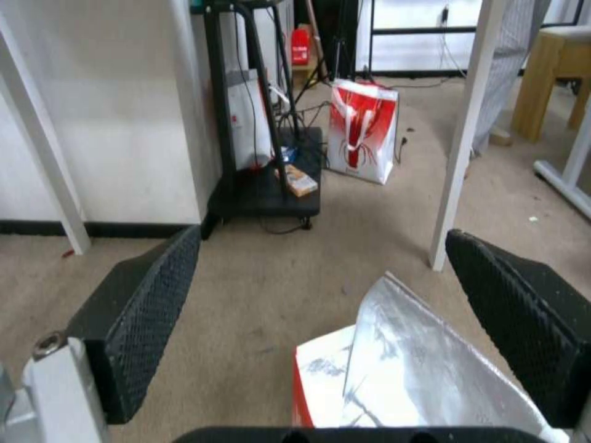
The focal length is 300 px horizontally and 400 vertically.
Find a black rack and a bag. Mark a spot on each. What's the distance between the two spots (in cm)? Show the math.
Black rack: pixel (243, 192), depth ≈ 119.1 cm
Bag: pixel (364, 109), depth ≈ 129.2 cm
Gap across the image ≈ 57.6 cm
Depth gap = 129.2 − 119.1 = 10.1 cm
Distance = √(gap across the image² + depth gap²) = √(57.6² + 10.1²) = 58.5 cm
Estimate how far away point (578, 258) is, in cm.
97.7
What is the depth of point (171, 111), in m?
0.93
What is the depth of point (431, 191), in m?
1.33
